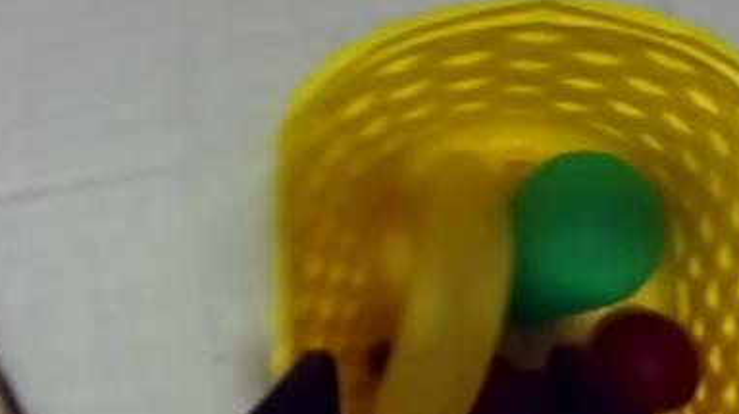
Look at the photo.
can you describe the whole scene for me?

a yellow basket with a pattern of small holes sits on a pale surface, seen from above. inside are a green rounded object, a dark red round one and a long curved yellow one. the picture is fairly blurry, and dark gripper parts show at the bottom.

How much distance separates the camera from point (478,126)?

About 29.6 centimetres.

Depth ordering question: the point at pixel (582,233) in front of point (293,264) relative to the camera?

Nope.

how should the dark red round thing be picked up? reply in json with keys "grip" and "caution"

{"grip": "close gently around its sides", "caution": "it's round and could roll or slip, so don't squeeze hard"}

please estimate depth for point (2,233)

About 35.1 centimetres.

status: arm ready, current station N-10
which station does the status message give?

station N-10

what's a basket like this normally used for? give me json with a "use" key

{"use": "holding, storing and carrying small items"}

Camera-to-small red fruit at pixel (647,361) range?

About 26.7 centimetres.

